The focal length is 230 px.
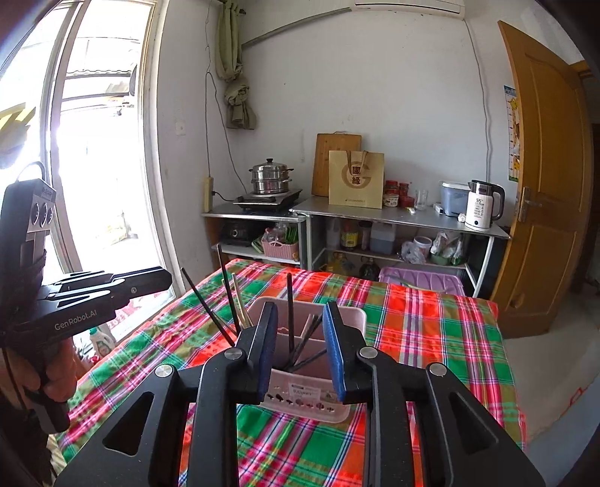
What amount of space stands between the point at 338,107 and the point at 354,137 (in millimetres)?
257

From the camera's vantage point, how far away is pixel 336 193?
4.234 ft

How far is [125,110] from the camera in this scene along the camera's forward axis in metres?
1.84

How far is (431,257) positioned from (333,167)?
837mm

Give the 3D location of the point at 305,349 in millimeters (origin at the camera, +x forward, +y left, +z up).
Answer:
(264, -9, -120)

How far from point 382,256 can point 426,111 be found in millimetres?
1020

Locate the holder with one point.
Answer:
(306, 375)

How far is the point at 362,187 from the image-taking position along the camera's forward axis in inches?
48.37

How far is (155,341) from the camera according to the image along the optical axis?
15.32 inches

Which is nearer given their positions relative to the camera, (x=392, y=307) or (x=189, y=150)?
(x=392, y=307)

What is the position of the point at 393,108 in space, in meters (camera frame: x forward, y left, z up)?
(1.192, -0.619, 0.923)

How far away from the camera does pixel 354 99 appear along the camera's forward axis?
1264 mm

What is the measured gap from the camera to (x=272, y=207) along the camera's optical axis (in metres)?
1.29

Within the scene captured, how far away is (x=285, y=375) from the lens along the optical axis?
0.754ft

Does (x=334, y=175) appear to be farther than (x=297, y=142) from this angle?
No

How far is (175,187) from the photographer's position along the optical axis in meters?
1.23

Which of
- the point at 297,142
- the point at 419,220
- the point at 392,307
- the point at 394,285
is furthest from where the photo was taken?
the point at 297,142

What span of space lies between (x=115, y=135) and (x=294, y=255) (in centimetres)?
244.6
